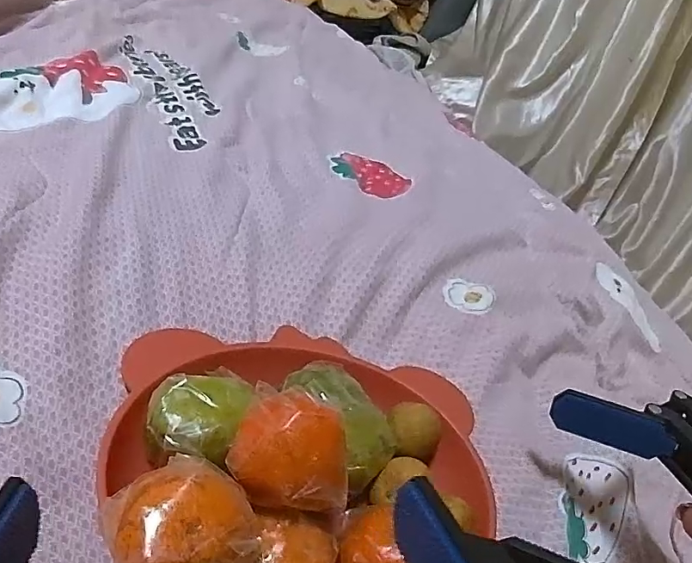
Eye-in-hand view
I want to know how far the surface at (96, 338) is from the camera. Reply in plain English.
Close to 20.2 cm.
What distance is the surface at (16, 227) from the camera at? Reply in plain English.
The camera is 22.0 cm from the surface at (16, 227).
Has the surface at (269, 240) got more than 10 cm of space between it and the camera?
yes
